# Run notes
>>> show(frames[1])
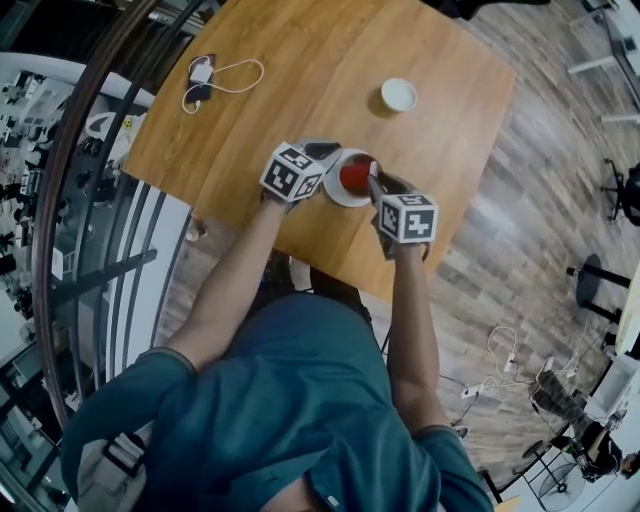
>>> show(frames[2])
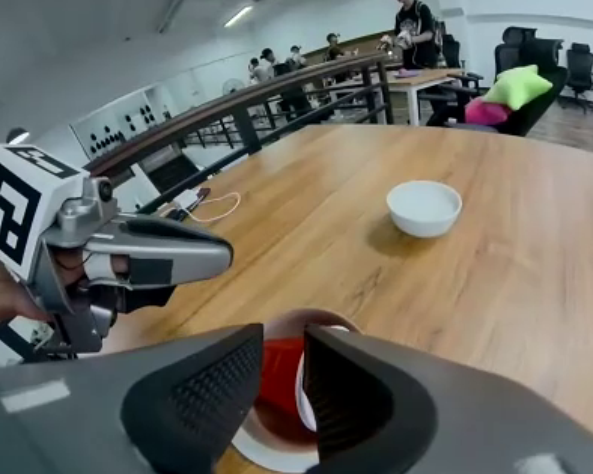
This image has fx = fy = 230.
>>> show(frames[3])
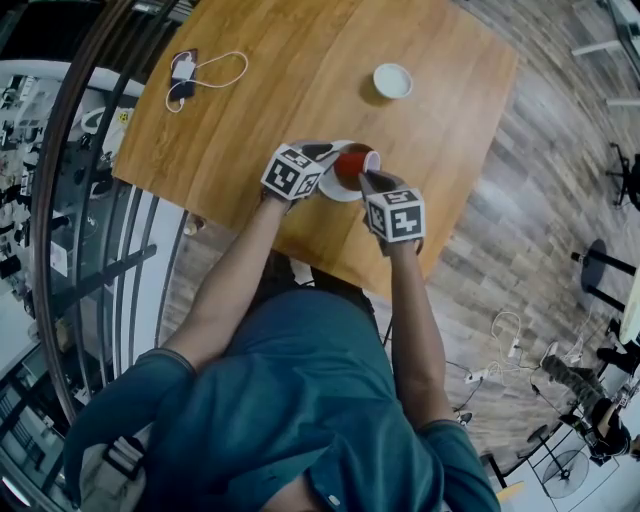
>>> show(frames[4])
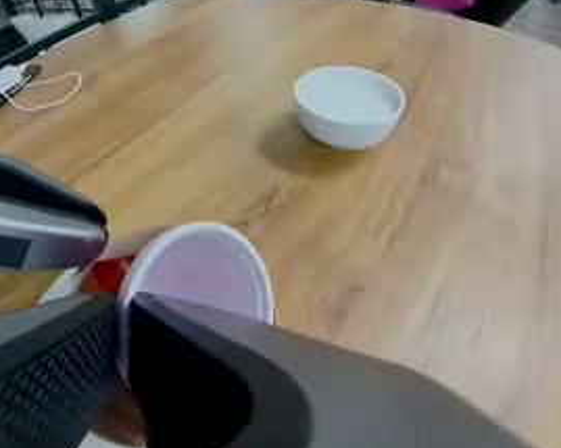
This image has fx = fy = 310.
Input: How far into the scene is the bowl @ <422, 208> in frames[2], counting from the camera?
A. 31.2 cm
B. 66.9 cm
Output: A
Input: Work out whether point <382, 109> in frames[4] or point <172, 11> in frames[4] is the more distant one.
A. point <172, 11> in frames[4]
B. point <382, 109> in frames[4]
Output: A
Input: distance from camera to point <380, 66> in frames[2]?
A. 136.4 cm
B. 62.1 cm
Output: A
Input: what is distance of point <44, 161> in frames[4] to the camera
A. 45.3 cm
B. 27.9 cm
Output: B
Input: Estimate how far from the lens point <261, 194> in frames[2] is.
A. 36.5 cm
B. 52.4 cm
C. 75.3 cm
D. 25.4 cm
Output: B
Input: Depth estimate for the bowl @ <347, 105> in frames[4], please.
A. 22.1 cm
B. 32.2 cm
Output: B
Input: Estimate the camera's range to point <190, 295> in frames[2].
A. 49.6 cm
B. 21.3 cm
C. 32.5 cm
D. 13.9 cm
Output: C
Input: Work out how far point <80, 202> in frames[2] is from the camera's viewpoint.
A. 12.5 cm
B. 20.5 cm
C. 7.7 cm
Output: A
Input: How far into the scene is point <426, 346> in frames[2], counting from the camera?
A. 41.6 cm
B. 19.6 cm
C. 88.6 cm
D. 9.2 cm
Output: B
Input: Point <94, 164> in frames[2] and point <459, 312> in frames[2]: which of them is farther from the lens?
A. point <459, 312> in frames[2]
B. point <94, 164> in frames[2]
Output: B
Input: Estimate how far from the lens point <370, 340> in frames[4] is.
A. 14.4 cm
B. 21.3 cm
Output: B
